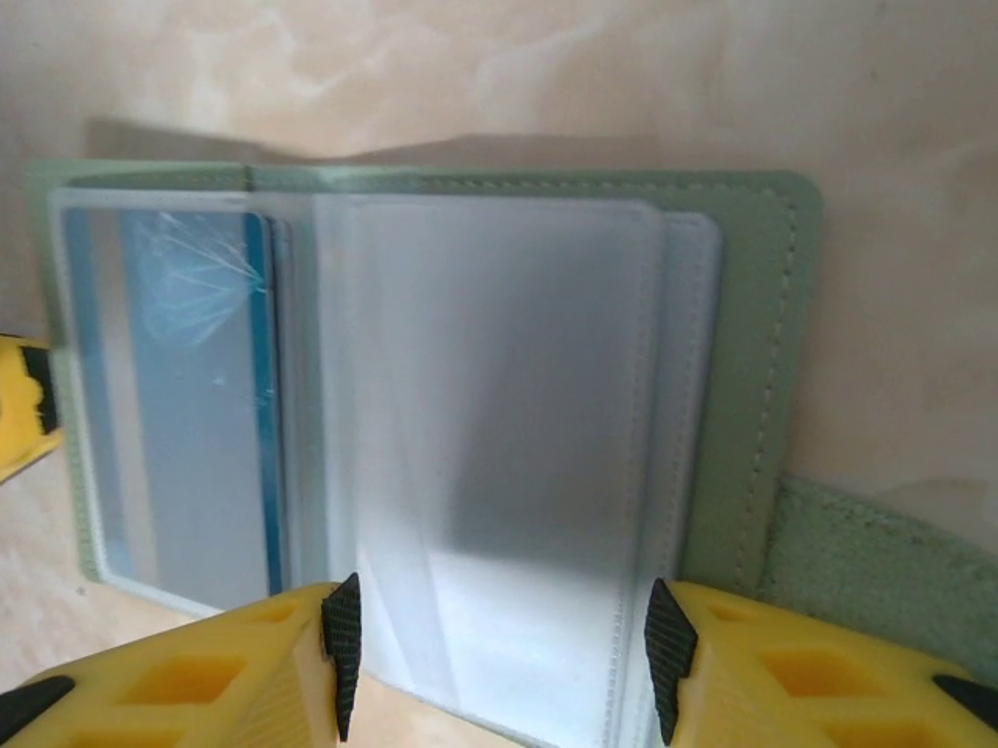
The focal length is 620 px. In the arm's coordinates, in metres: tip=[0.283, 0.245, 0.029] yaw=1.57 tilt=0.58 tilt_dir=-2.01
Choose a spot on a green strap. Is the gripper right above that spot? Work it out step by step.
Green strap: at (889, 575)
Where the gripper would land: (544, 570)
Error right in the image ≈ 0.049 m
Error up in the image ≈ 0.011 m
Image right, in the arm's axes = (cos(yaw), sin(yaw)) = (cos(1.57), sin(1.57)) = (0.001, 1.000)
Image up, in the arm's axes = (-sin(yaw), cos(yaw)) = (-1.000, 0.001)
Move = error right * image right + error up * image up = 0.049 * (0.001, 1.000) + 0.011 * (-1.000, 0.001) = (-0.011, 0.049) m
Goal = tip + move = (0.283, 0.245) + (-0.011, 0.049) = (0.272, 0.294) m
Length of the move = sqrt((-0.011)^2 + 0.049^2) = 0.050 m
Lined up (within 0.02 m)? 0.050 >= 0.02, so no
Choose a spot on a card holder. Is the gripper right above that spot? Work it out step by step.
Card holder: at (749, 357)
Where the gripper would land: (544, 570)
Error right in the image ≈ 0.029 m
Error up in the image ≈ 0.039 m
Image right, in the arm's axes = (cos(yaw), sin(yaw)) = (cos(1.57), sin(1.57)) = (0.001, 1.000)
Image up, in the arm's axes = (-sin(yaw), cos(yaw)) = (-1.000, 0.001)
Move = error right * image right + error up * image up = 0.029 * (0.001, 1.000) + 0.039 * (-1.000, 0.001) = (-0.039, 0.029) m
Goal = tip + move = (0.283, 0.245) + (-0.039, 0.029) = (0.244, 0.274) m
Length of the move = sqrt((-0.039)^2 + 0.029^2) = 0.049 m
Lined up (within 0.02 m)? 0.049 >= 0.02, so no
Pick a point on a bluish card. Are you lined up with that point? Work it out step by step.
Bluish card: at (187, 390)
Where the gripper would land: (544, 570)
Error right in the image ≈ -0.077 m
Error up in the image ≈ 0.026 m
Image right, in the arm's axes = (cos(yaw), sin(yaw)) = (cos(1.57), sin(1.57)) = (0.001, 1.000)
Image up, in the arm's axes = (-sin(yaw), cos(yaw)) = (-1.000, 0.001)
Move = error right * image right + error up * image up = -0.077 * (0.001, 1.000) + 0.026 * (-1.000, 0.001) = (-0.026, -0.077) m
Goal = tip + move = (0.283, 0.245) + (-0.026, -0.077) = (0.257, 0.168) m
Length of the move = sqrt((-0.026)^2 + (-0.077)^2) = 0.081 m
Lined up (within 0.02 m)? 0.081 >= 0.02, so no
